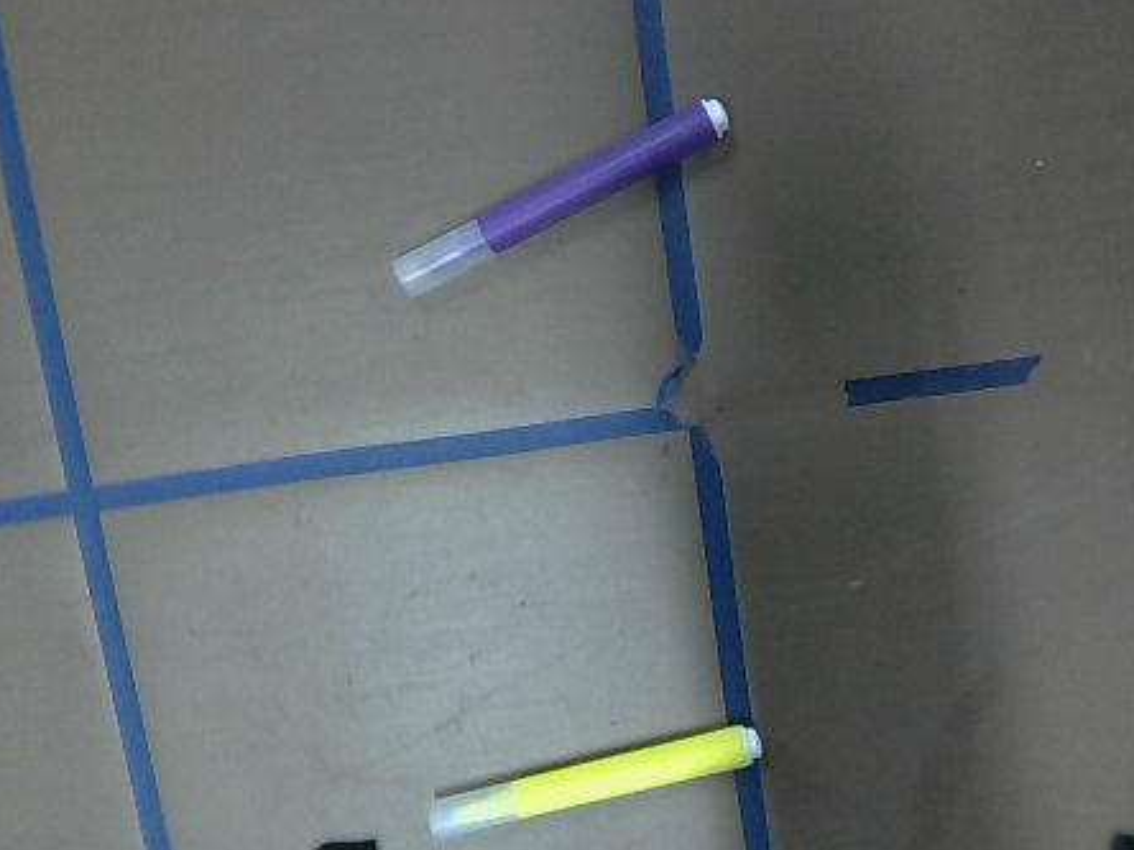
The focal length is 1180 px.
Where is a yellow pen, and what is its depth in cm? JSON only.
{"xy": [596, 779], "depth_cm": 46.3}
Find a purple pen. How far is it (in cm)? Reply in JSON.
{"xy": [565, 195], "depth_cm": 42.8}
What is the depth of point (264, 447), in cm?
45.0
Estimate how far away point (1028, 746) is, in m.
0.466
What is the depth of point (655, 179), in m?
0.436
